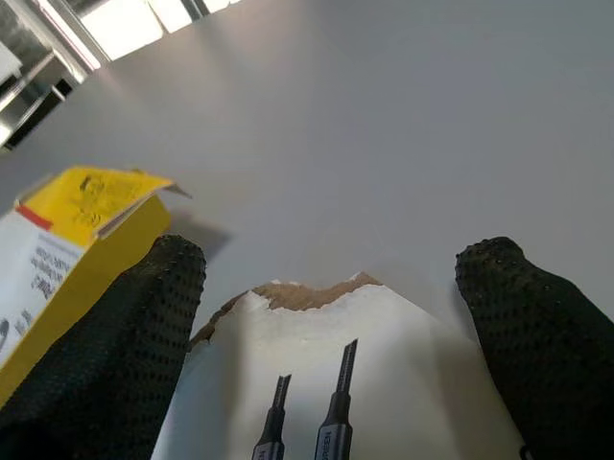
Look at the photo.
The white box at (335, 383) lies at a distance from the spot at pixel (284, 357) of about 1.7 cm.
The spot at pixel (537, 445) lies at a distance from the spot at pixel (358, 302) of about 5.1 cm.
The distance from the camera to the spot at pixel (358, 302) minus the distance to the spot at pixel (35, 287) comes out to -3.3 cm.
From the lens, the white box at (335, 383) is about 9.5 cm away.
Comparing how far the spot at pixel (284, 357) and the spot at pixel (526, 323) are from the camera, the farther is the spot at pixel (284, 357).
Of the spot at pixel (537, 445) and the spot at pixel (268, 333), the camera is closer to the spot at pixel (537, 445).
